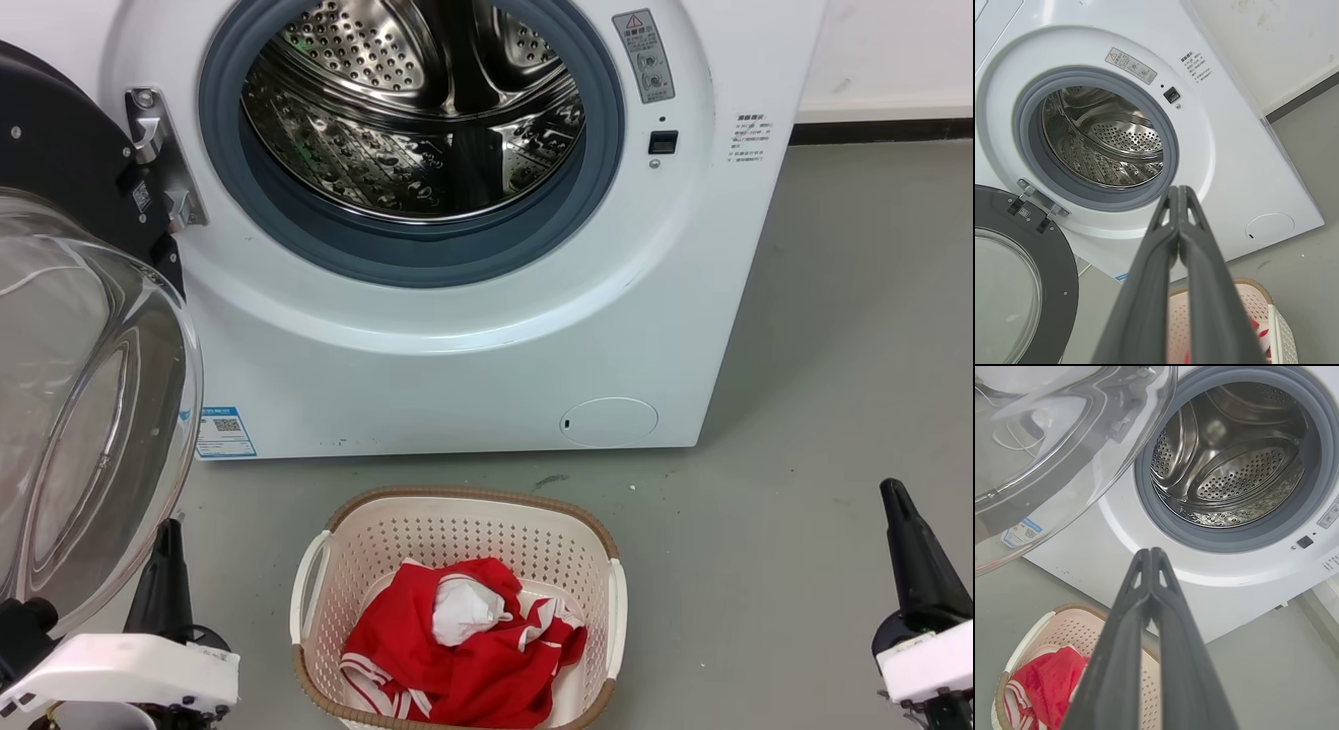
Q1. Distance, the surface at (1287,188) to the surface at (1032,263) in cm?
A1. Roughly 57.4 cm.

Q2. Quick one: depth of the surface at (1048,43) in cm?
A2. Roughly 40.8 cm.

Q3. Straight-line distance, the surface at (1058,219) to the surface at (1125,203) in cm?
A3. Roughly 19.0 cm.

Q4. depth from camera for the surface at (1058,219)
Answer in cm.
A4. Roughly 66.4 cm.

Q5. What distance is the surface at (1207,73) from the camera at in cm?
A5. Roughly 38.8 cm.

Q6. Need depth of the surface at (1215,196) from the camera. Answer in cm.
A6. Roughly 54.3 cm.

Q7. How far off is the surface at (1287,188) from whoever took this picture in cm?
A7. Roughly 50.7 cm.

